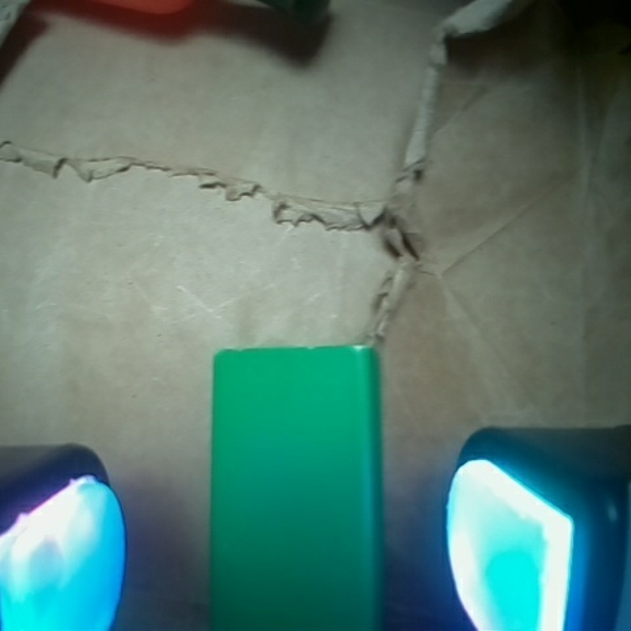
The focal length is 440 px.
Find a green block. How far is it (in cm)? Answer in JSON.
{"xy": [297, 489], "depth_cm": 7.3}
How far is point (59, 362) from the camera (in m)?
0.093
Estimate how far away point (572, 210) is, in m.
0.102
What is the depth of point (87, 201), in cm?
9.9
